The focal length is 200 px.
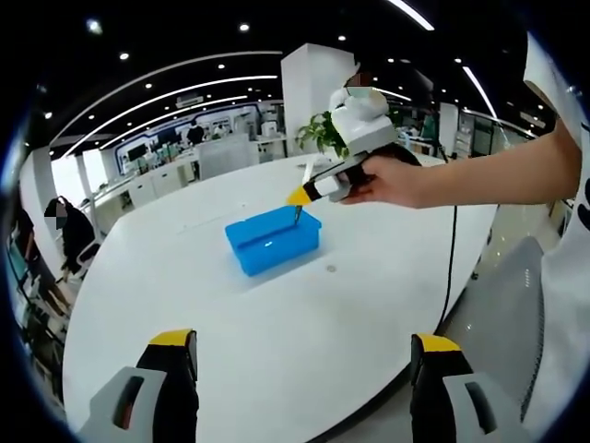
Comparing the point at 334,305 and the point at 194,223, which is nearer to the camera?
the point at 334,305

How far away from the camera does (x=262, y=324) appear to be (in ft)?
0.846

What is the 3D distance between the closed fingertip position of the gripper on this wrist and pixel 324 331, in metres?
0.146

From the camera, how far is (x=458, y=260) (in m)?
0.322

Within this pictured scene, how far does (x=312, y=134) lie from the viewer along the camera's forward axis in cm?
69.5

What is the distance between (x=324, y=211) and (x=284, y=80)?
12.516ft

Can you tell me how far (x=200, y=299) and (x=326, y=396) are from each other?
256 mm

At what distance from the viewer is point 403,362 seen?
18.8cm

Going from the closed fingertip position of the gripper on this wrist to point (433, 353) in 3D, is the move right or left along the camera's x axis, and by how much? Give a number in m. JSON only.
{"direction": "right", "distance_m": 0.061}

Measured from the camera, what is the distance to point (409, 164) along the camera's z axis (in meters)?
0.201

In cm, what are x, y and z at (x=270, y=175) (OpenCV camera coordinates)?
(-16.2, -29.6, 85.9)

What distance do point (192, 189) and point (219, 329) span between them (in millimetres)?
844

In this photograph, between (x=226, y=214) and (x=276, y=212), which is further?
(x=226, y=214)

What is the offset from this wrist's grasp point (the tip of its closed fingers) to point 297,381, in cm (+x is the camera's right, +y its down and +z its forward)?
(-1.3, 10.9, 7.1)

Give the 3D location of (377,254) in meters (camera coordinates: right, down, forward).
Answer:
(0.143, 0.029, 0.368)

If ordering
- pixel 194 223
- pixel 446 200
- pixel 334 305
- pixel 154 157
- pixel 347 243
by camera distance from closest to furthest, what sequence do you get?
pixel 446 200, pixel 334 305, pixel 347 243, pixel 194 223, pixel 154 157

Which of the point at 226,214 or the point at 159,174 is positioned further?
the point at 159,174

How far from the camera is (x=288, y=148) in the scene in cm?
327.3

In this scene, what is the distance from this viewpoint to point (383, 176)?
0.715 ft

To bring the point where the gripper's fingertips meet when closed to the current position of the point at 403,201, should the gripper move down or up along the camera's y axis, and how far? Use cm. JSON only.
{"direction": "up", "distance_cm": 10.7}

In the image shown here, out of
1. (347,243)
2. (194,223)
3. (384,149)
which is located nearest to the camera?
(384,149)

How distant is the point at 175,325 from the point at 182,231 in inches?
13.37

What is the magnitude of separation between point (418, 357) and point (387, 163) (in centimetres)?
20.6

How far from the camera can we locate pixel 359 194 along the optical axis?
0.261 metres

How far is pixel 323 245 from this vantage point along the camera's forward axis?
0.405 metres

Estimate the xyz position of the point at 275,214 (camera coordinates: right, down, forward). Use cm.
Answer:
(-6.9, -5.7, 43.6)

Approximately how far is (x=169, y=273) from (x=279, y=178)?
23.75 inches
